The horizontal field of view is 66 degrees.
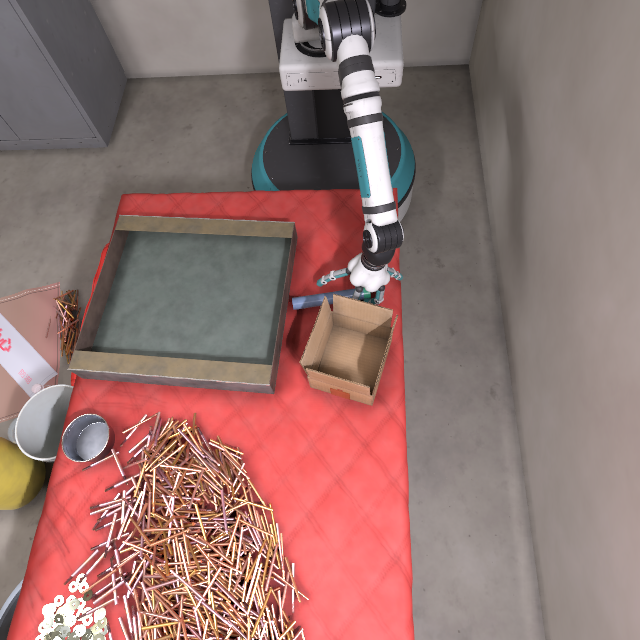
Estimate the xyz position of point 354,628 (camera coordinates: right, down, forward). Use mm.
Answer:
(69, 616, 990)

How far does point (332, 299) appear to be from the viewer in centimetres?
127.7

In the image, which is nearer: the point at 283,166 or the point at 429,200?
the point at 283,166

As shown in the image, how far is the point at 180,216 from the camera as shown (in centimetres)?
146.4

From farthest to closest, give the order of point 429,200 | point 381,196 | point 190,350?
point 429,200, point 190,350, point 381,196

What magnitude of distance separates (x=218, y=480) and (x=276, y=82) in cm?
190.4

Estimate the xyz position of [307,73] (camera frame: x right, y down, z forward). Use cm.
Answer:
(-3.3, -65.0, 130.7)

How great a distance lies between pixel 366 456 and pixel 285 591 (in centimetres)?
32.3

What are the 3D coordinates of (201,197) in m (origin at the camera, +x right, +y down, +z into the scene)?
(-0.356, -0.368, 1.489)

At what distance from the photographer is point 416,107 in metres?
2.19

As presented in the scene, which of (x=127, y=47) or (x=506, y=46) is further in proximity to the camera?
(x=127, y=47)

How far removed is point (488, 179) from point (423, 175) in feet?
0.84

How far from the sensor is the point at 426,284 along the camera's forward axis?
5.948ft

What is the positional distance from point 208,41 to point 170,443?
188.7 cm

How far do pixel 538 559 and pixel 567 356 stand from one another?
0.61m

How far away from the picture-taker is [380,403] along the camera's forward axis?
1180 mm

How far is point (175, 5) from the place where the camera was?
208.4cm

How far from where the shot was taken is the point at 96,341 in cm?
130.4

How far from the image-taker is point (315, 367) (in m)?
1.19

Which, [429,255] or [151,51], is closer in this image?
[429,255]

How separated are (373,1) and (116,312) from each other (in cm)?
108.7

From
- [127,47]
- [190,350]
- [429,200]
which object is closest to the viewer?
[190,350]

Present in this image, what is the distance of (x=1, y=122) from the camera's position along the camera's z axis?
211.0cm
